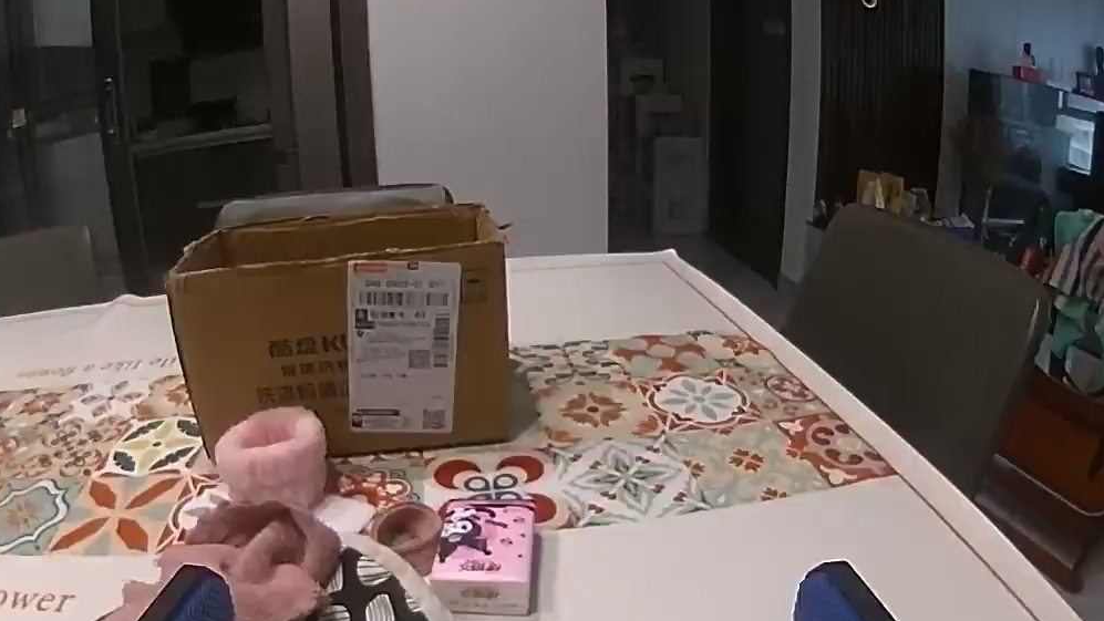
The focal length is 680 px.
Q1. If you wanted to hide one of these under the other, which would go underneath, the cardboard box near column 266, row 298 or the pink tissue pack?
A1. The pink tissue pack.

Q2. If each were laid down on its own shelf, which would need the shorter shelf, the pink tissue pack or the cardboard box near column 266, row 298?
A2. The pink tissue pack.

